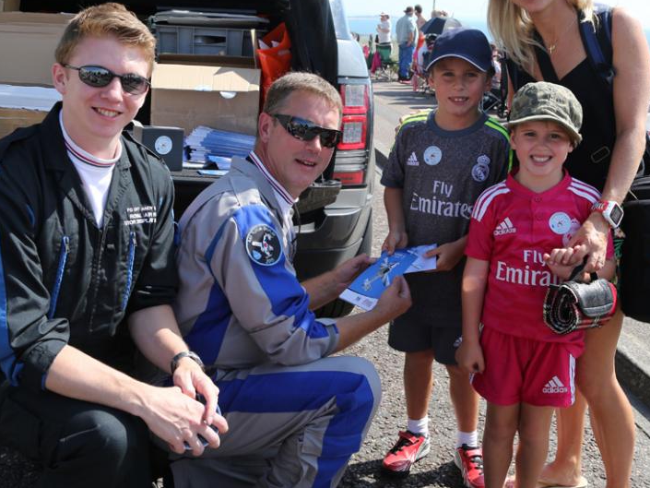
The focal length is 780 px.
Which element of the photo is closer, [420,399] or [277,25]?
[420,399]

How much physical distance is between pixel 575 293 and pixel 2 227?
1565 millimetres

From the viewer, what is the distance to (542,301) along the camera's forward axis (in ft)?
7.94

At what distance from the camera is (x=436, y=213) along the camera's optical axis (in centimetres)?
275

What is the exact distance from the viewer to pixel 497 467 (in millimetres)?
2529

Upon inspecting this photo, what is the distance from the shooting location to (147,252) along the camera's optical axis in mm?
2301

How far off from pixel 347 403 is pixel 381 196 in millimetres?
4629

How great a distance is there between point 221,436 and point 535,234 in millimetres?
1116

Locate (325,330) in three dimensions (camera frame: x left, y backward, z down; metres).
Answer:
(0.00, -2.38, 0.26)

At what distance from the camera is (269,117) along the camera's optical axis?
2412 mm

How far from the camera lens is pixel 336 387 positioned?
90.3 inches

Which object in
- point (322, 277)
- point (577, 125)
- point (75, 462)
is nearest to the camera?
point (75, 462)

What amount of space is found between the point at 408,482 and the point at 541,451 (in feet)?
1.81

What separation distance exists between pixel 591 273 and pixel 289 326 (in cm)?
92

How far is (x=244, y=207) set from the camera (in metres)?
2.27

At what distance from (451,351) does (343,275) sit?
0.47 meters

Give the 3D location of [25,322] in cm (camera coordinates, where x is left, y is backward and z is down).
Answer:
(75, -198, 20)

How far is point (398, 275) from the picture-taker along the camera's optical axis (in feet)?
8.25

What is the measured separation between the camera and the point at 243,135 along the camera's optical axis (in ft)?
11.4

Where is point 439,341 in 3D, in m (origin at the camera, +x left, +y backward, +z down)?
(-0.41, -2.81, 0.35)

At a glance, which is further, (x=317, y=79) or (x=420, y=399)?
(x=420, y=399)

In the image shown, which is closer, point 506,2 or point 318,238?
point 506,2

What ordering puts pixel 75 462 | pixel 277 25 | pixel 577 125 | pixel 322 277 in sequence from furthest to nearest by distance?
pixel 277 25 → pixel 322 277 → pixel 577 125 → pixel 75 462
